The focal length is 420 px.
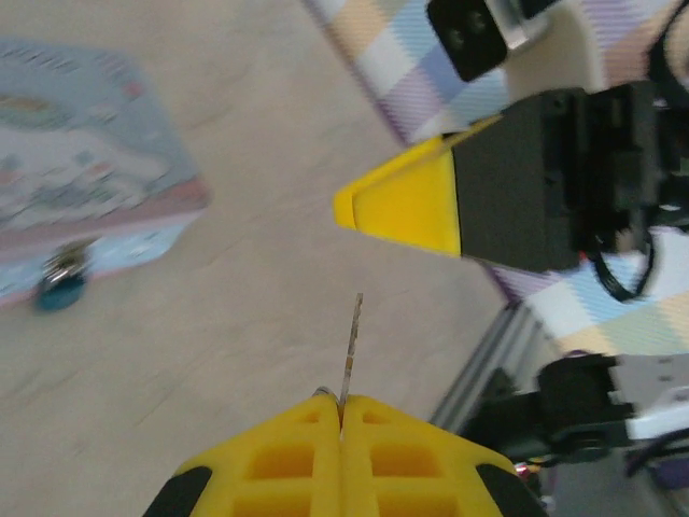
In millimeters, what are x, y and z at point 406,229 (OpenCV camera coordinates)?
(23, -10, 144)

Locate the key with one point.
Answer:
(352, 337)

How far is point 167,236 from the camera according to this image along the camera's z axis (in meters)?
0.283

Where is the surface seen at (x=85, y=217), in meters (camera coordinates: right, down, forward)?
(-0.133, -0.023, 0.220)

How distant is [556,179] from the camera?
14.7 centimetres

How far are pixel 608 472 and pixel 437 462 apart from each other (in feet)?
2.453

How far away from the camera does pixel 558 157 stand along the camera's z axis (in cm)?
14.8

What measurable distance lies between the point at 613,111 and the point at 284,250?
31.0 centimetres

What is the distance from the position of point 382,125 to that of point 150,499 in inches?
24.08

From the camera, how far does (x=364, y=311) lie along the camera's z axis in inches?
17.58

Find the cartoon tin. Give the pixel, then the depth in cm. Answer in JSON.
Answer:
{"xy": [76, 183], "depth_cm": 22.5}

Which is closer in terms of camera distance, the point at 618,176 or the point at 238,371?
the point at 618,176

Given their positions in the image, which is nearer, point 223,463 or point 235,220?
point 223,463

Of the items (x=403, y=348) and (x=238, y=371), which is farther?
(x=403, y=348)

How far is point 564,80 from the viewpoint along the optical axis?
173 millimetres

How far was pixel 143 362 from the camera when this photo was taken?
0.278 metres

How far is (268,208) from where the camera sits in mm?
425

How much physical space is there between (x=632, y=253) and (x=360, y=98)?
1.991 feet

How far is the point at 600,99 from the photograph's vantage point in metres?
0.147
